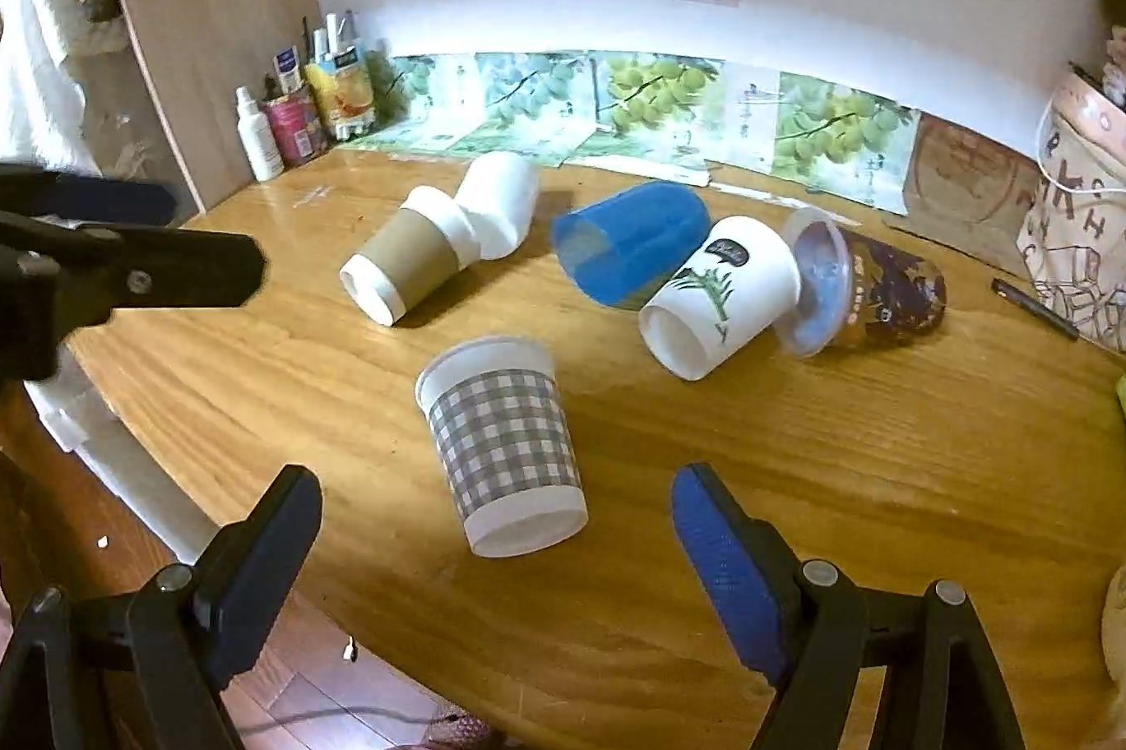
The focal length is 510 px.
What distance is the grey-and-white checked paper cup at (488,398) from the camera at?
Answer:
0.21 m
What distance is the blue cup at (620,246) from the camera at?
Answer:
0.30 m
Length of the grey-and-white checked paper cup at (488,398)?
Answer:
0.10 m
